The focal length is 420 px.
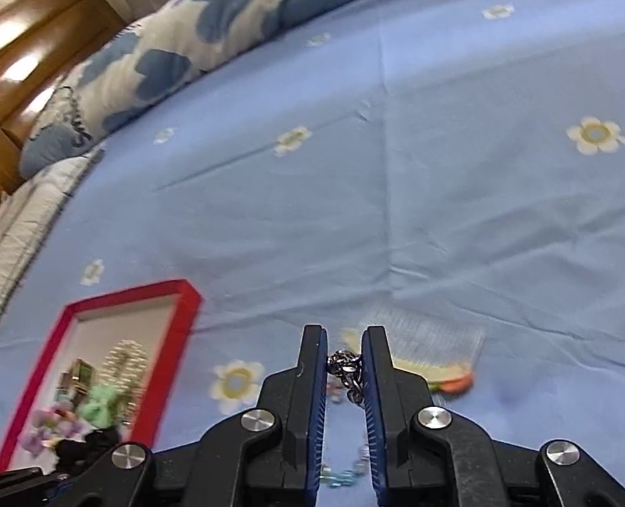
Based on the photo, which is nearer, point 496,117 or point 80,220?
point 496,117

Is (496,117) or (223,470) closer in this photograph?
(223,470)

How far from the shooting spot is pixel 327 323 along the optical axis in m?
0.292

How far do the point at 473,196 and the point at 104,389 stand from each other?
34.1cm

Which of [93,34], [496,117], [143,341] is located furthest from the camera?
[93,34]

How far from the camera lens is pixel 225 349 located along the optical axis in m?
0.320

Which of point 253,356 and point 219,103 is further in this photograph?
point 219,103

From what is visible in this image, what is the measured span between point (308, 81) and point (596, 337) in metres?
0.515

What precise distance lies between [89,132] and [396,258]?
0.905m

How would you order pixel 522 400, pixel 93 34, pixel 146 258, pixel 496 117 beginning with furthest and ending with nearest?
pixel 93 34 → pixel 146 258 → pixel 496 117 → pixel 522 400

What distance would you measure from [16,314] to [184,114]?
472 mm

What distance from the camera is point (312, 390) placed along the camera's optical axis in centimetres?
9.1

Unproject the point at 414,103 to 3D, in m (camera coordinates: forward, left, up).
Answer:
(0.415, -0.106, 0.157)

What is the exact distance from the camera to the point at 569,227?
243mm

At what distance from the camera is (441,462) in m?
0.070

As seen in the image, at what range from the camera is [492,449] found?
0.067 metres

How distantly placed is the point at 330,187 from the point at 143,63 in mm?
707

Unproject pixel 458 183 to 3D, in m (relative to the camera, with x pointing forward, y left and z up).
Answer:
(0.317, -0.115, 0.055)

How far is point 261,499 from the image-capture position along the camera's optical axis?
6.8 cm

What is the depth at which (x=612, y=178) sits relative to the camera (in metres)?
0.245

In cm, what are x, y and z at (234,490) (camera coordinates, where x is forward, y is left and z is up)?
(6.1, 1.3, -3.9)

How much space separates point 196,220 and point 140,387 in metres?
0.210

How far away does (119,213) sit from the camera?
602mm
